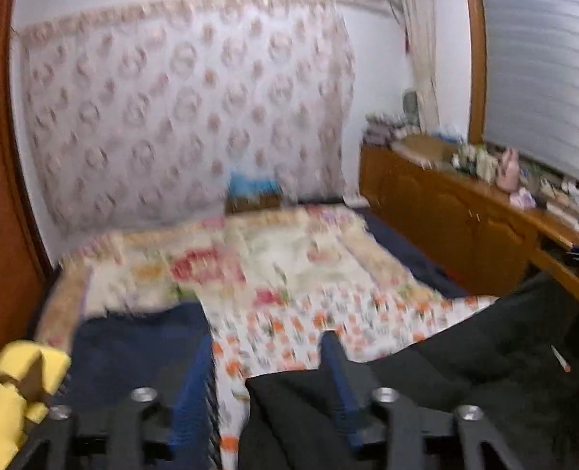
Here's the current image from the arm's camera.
Q1. Straight-line distance, point column 230, row 36 to point column 427, row 90 (metres)? Answer in JSON.
A1. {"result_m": 1.34}

Q2. How far into the scene is point column 490, row 197, counting from the camera (metres)? Answer in JSON.
A2. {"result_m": 1.22}

Q3. Which is the closer of the two, point column 178, row 439 or point column 427, row 90? Answer in JSON.
A3. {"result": "point column 178, row 439"}

Q4. Tell me the distance from the viewpoint to point column 258, row 210. (in metres) Answer in JSON.
A4. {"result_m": 1.78}

Q5. How far away does point column 95, row 78 sit from the point where this was shot (metres)? Answer in JSON.
A5. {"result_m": 1.30}

Q6. What's the depth to point column 408, row 170 (metres)? Answer in JSON.
A6. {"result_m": 1.75}

Q7. Find the depth of point column 230, row 36. (in metres) Answer in JSON.
A7. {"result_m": 1.52}

